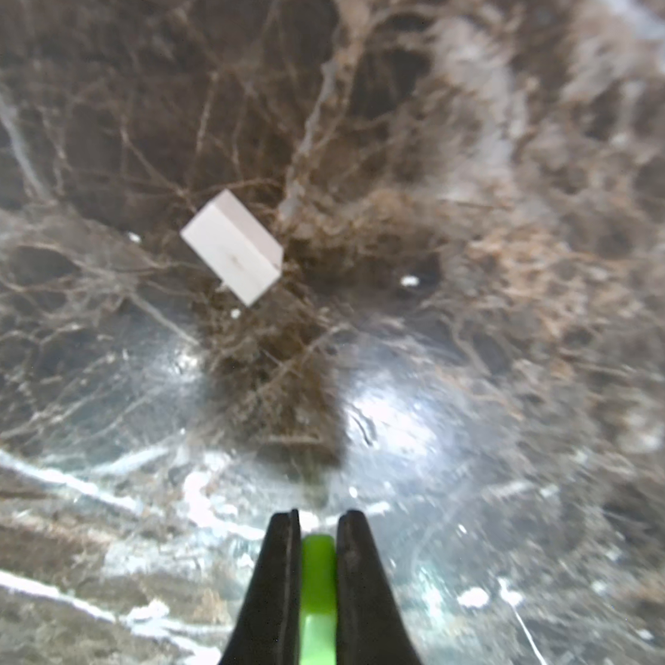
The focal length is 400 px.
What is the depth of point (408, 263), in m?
0.087
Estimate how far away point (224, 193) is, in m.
0.080
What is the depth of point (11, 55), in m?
0.070
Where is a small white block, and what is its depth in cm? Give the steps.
Pixel: (232, 254)
Opposite edges: (200, 209), (272, 285)
Span in pixels = √((272 - 200)² + (285 - 209)²) = 105 px
Physical span ≈ 1.6 cm
Distance from the camera = focal length × physical span / span in pixels = 400 × 1.6 / 105 = 6.1 cm
